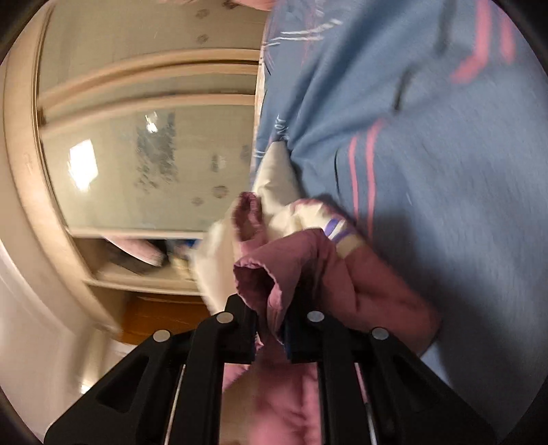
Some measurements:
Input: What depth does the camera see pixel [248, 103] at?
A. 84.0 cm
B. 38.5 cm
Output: A.
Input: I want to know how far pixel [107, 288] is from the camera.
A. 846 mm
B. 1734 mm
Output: B.
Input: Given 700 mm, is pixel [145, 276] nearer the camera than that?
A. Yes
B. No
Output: B.
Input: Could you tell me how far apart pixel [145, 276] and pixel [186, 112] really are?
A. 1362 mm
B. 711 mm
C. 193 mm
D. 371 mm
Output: A.
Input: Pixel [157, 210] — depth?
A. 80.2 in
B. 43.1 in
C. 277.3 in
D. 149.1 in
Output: B.
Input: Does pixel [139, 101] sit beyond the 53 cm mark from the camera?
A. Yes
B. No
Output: A.
